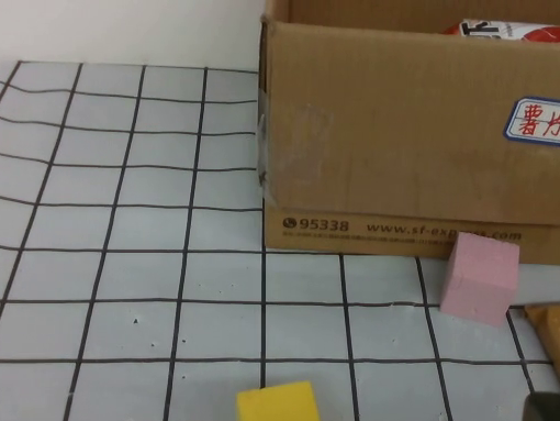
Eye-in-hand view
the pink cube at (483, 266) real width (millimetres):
39
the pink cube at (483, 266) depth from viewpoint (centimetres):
39
